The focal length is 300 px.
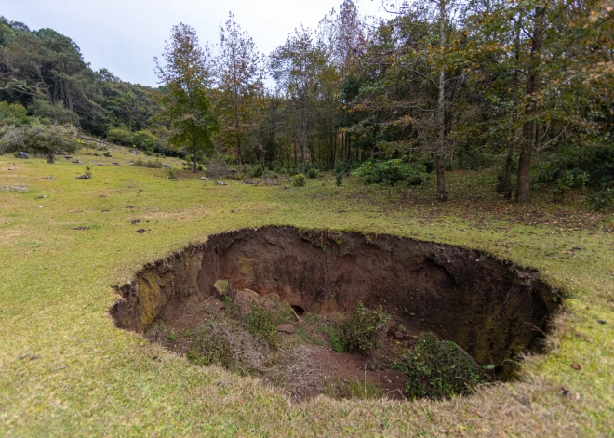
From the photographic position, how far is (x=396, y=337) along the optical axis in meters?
6.96

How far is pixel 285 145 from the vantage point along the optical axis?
115ft

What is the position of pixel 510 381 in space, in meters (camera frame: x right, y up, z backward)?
(2.15, -1.72, -3.13)

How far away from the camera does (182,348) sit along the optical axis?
506cm

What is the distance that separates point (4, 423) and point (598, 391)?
15.9 feet

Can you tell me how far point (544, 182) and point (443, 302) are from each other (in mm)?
7436

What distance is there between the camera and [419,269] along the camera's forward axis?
7.25 m

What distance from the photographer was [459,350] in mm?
5344

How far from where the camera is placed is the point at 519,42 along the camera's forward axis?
340 inches

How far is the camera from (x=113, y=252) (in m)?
6.21

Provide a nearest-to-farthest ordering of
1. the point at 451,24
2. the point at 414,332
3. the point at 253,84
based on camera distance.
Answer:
the point at 414,332 < the point at 451,24 < the point at 253,84

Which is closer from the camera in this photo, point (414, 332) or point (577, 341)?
point (577, 341)

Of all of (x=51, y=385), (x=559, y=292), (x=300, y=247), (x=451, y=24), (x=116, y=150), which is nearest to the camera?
(x=51, y=385)

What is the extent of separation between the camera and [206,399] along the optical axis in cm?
273

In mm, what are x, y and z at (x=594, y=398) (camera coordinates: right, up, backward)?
(2341, -1460, -2404)

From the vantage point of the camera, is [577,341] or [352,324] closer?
[577,341]

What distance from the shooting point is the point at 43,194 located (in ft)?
41.3

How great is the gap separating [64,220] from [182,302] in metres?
5.24

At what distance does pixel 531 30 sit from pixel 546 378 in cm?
891

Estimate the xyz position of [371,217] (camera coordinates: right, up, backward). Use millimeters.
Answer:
(2060, 59, -9422)

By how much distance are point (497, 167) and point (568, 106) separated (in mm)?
10708

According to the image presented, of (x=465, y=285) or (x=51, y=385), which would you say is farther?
(x=465, y=285)

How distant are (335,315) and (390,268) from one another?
1.93m
